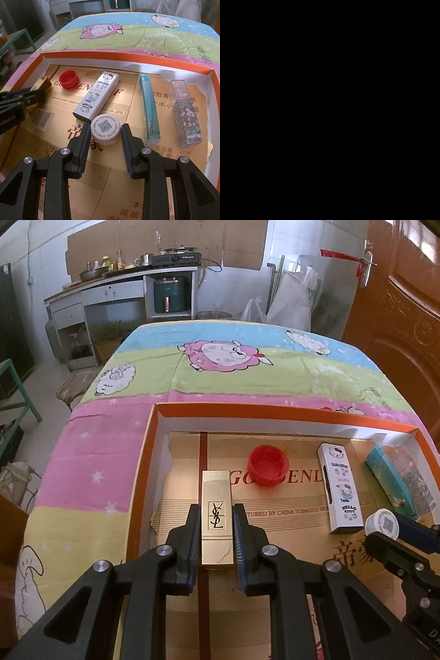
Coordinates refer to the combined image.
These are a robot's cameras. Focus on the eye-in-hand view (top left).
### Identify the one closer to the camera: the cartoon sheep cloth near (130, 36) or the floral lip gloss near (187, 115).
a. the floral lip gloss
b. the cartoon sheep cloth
a.

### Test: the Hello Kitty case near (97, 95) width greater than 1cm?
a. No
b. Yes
b.

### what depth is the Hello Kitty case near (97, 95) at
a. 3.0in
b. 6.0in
b.

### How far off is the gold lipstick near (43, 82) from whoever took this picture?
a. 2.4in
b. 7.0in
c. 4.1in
b.

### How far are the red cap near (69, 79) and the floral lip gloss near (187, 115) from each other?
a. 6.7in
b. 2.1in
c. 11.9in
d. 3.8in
a.

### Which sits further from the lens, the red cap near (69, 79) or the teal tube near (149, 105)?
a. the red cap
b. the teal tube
a.

